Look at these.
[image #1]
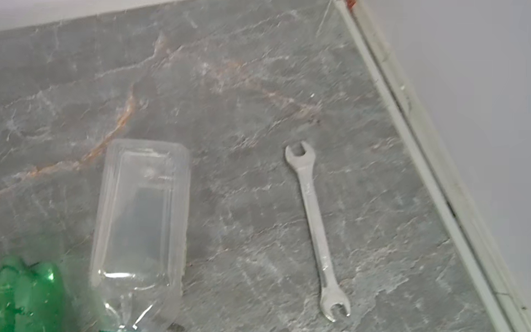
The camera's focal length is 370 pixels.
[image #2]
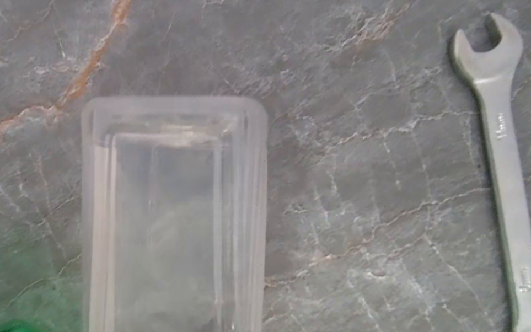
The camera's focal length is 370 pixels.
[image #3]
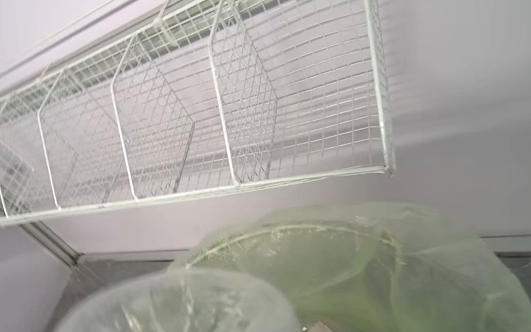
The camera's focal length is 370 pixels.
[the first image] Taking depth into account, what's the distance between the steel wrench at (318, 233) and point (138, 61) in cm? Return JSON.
{"answer_cm": 21.7}
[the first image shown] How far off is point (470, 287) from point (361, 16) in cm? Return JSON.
{"answer_cm": 31.0}
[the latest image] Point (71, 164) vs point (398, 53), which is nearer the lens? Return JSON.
{"answer": "point (398, 53)"}
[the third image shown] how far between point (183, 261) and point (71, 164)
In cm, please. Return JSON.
{"answer_cm": 38.5}
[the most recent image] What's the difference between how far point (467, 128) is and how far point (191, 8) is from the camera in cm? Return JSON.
{"answer_cm": 8.2}
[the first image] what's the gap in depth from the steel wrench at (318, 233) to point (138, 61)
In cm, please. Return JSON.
{"answer_cm": 4.9}
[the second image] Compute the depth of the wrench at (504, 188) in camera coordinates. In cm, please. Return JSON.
{"answer_cm": 17.3}
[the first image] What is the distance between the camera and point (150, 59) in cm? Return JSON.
{"answer_cm": 34.9}
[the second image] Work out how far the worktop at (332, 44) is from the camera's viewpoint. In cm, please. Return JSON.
{"answer_cm": 17.9}
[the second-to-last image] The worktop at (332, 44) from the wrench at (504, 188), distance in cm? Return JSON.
{"answer_cm": 8.7}
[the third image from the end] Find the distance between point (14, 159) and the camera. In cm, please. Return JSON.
{"answer_cm": 27.5}
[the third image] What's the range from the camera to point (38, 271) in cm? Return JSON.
{"answer_cm": 74.1}
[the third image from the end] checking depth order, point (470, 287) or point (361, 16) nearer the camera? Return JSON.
{"answer": "point (470, 287)"}
